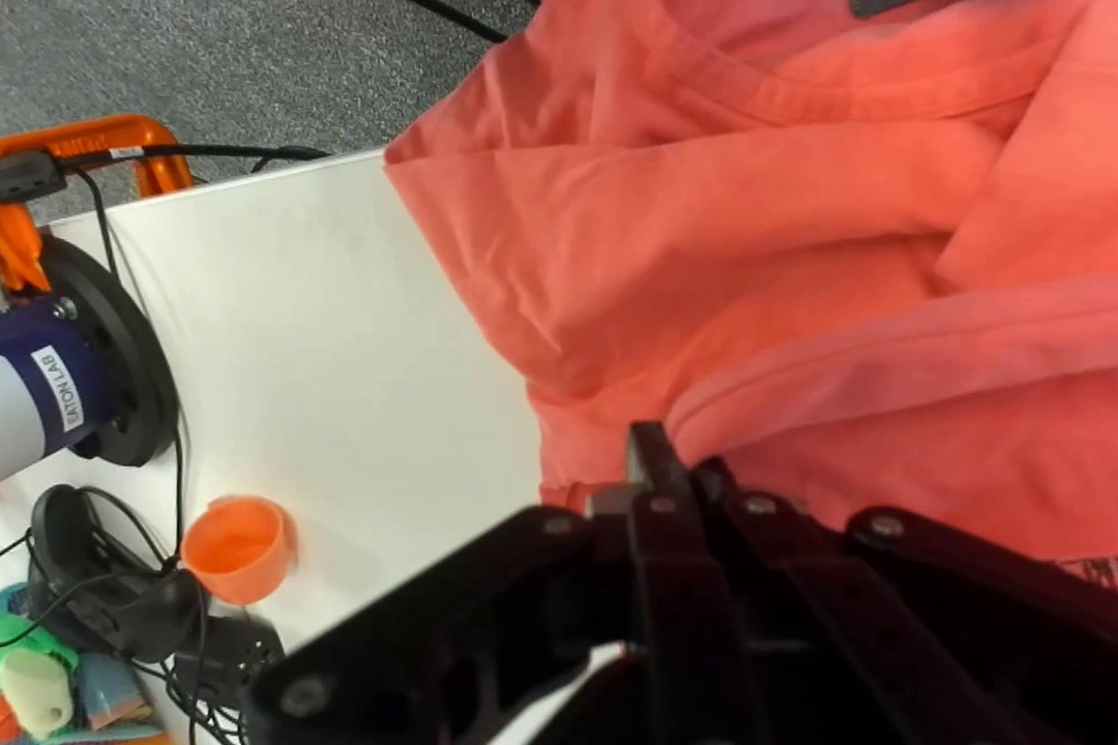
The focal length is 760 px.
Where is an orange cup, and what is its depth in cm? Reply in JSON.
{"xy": [236, 548], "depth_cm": 48.1}
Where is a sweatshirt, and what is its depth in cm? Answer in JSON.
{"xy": [791, 196], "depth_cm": 21.0}
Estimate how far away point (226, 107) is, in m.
1.363
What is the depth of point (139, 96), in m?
1.439
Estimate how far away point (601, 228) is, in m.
0.230
